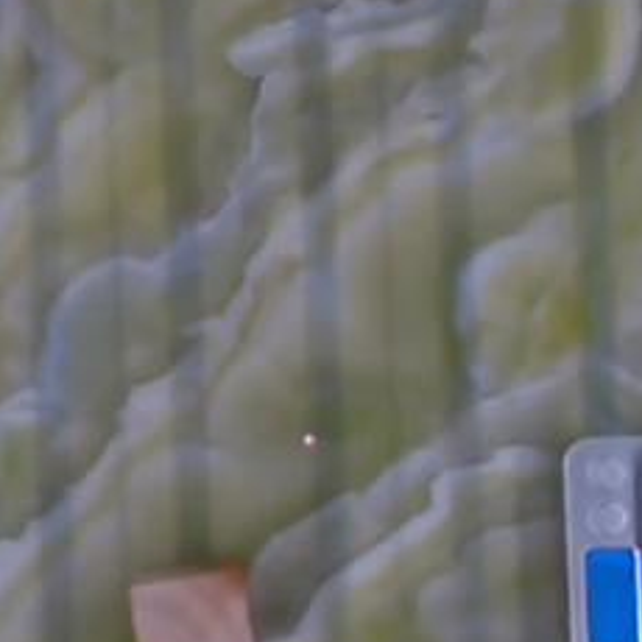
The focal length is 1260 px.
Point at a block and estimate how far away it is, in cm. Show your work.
Position in the image: (193, 615)
Opposite edges: (138, 638), (249, 620)
Span in pixels = √((249 − 138)² + (638 − 620)²) = 112 px
Physical span ≈ 3.0 cm
Distance = focal length × physical span ÷ span in pixels = 1260 × 3.0 ÷ 112 = 33.8 cm
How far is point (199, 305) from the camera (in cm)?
36.8
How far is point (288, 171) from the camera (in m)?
0.37
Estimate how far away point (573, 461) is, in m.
0.36
